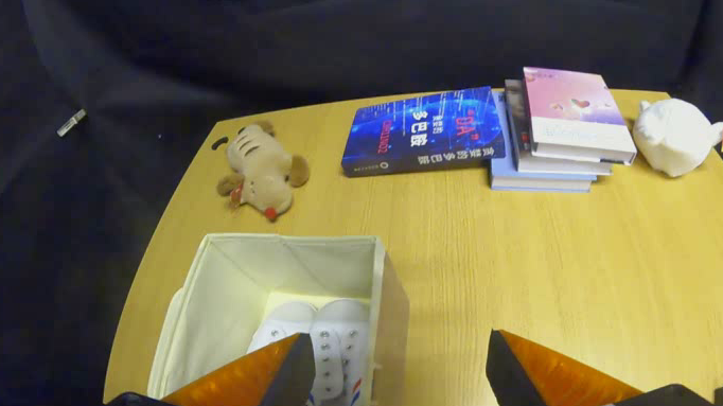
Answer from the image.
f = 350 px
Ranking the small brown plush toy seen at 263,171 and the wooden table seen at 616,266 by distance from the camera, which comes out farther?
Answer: The small brown plush toy
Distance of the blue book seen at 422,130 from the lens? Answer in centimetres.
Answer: 56.4 centimetres
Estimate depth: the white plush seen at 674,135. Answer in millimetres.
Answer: 423 millimetres
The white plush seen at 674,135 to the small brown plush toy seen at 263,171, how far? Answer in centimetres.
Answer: 68.9 centimetres
